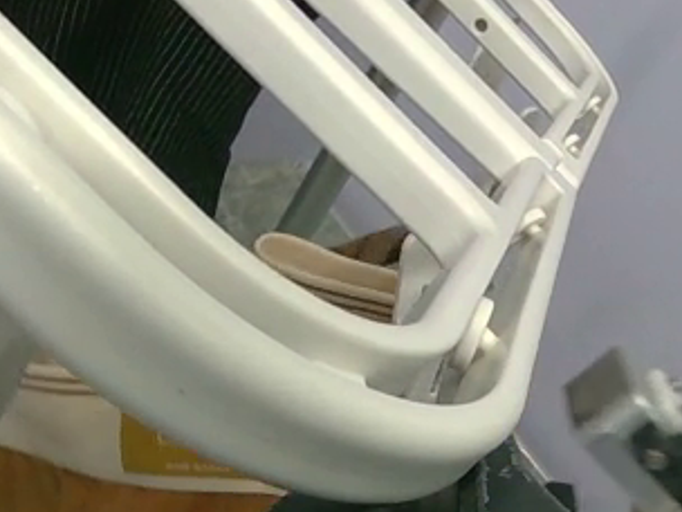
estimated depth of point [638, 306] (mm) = 766
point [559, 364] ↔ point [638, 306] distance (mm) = 104
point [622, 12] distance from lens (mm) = 731
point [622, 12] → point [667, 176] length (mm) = 144
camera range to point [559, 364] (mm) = 829
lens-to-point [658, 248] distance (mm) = 743
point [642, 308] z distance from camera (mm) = 764
